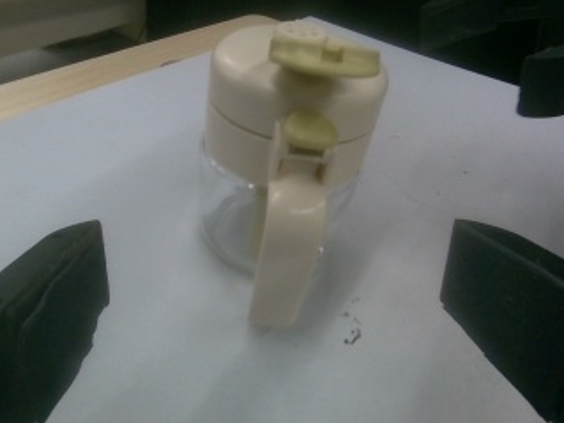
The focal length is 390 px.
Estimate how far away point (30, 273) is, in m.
0.07
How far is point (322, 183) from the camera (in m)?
0.14
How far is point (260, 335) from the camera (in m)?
0.20
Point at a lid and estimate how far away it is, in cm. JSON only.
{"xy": [266, 87], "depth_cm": 14.4}
